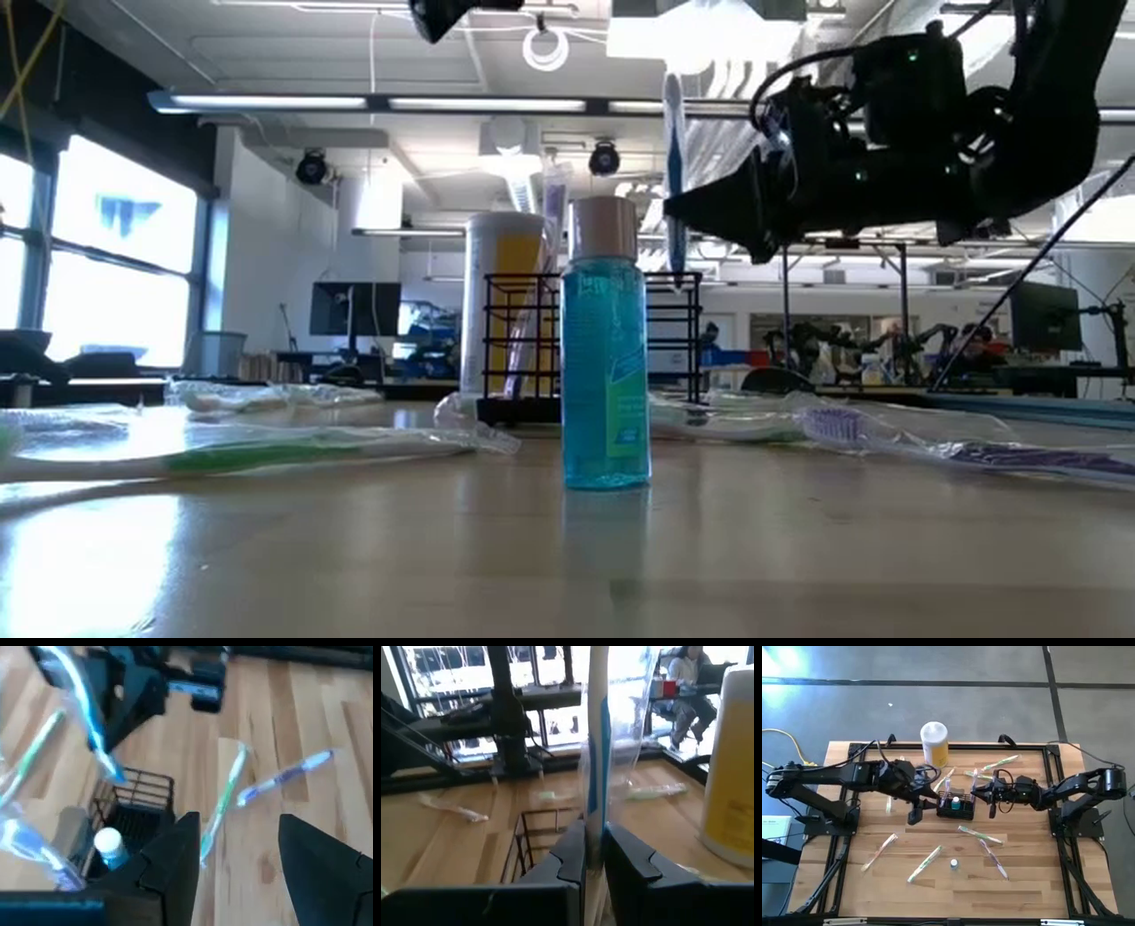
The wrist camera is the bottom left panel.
In this camera frame, the fingers aim at the white cap near (109, 846) once they move down.
To be level with the white cap near (109, 846), the gripper must still advance 5.6 in.
In the left-right direction, the white cap near (109, 846) is displaced from the claw by 3.9 in to the left.
